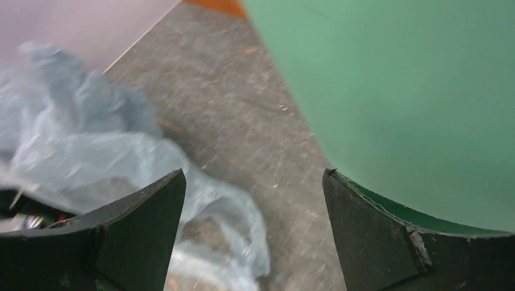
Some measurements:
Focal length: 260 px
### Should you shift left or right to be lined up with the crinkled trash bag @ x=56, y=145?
That's left.

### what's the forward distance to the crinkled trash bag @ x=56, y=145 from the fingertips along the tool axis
The crinkled trash bag @ x=56, y=145: 0.058 metres.

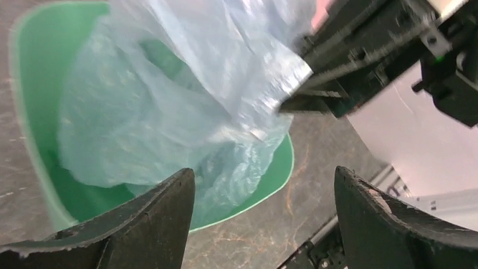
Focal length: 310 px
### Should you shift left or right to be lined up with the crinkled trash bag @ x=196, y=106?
That's left.

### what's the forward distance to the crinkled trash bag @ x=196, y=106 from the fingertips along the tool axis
The crinkled trash bag @ x=196, y=106: 0.066 metres.

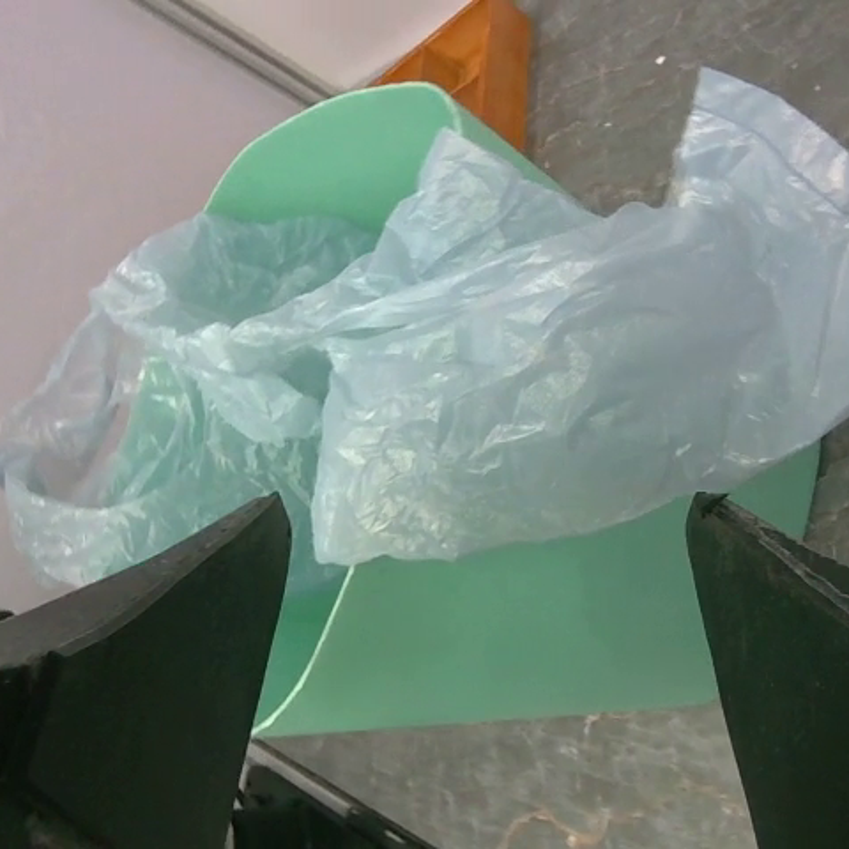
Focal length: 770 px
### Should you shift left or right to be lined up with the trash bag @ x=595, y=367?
That's right.

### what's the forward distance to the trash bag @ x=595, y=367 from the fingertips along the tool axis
The trash bag @ x=595, y=367: 0.033 metres.

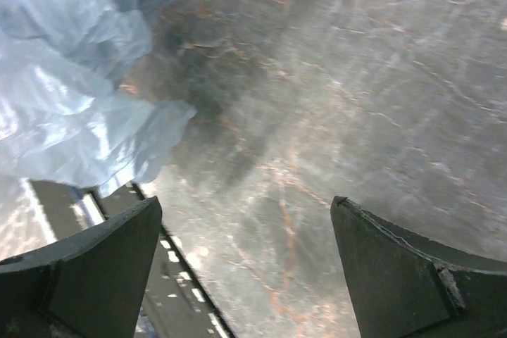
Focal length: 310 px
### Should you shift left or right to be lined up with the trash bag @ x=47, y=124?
That's left.

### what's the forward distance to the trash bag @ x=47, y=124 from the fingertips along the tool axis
The trash bag @ x=47, y=124: 0.027 metres.

